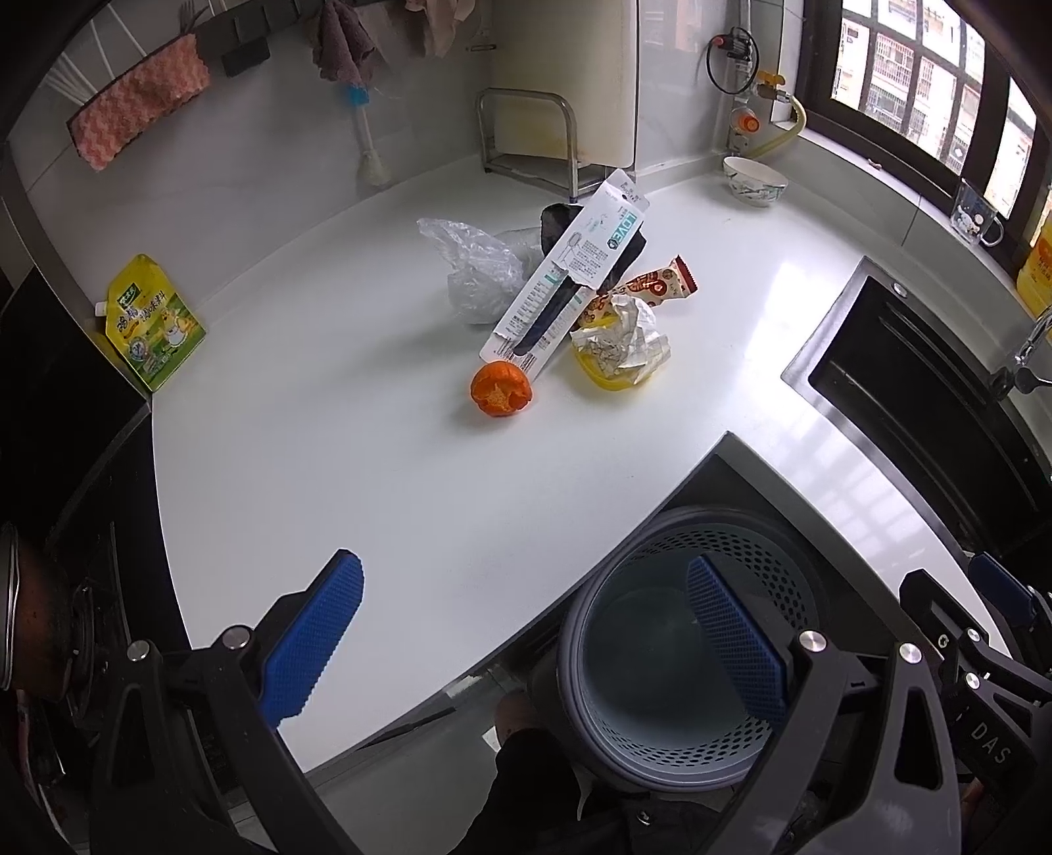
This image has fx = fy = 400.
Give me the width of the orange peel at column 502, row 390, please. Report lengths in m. 0.044 m.
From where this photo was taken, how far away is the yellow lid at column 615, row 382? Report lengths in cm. 31.9 cm.
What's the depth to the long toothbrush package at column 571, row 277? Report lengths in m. 0.321 m.
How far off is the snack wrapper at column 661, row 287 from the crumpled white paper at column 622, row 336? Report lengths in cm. 7.5 cm.
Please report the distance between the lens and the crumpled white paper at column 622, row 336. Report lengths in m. 0.303 m.
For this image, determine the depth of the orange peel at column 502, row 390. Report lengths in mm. 302 mm.
